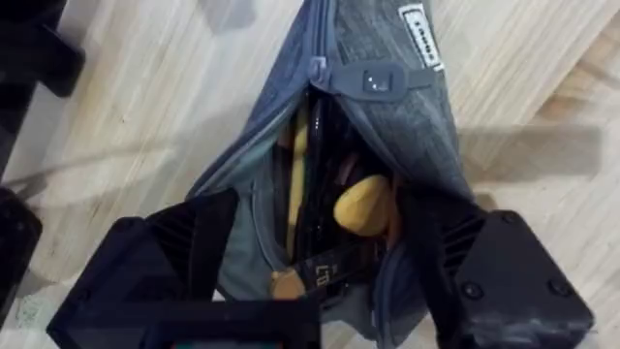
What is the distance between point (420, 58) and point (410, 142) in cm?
4.5

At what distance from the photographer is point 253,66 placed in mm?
262

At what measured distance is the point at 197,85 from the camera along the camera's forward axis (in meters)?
0.28

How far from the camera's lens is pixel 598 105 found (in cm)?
20.2

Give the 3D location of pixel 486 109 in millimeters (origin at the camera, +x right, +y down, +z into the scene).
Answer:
(107, -37, 219)

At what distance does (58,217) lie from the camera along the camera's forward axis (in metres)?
0.34

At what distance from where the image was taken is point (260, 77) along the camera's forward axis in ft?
0.86

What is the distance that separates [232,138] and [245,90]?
0.04 m

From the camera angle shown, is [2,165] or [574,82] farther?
[2,165]

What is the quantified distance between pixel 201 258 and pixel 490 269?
0.401ft

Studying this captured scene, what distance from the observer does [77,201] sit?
330 mm

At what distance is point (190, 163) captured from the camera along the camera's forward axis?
0.946ft

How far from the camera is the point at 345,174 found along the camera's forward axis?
216mm

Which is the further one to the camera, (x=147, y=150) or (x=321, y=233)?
(x=147, y=150)

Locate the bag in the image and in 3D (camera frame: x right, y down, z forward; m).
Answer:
(407, 127), at (0.047, -0.021, 0.180)

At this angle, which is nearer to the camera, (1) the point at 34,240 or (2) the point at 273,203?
(2) the point at 273,203

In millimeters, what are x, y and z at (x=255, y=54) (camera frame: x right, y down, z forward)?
(-43, -84, 261)

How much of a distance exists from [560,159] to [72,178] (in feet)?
1.28
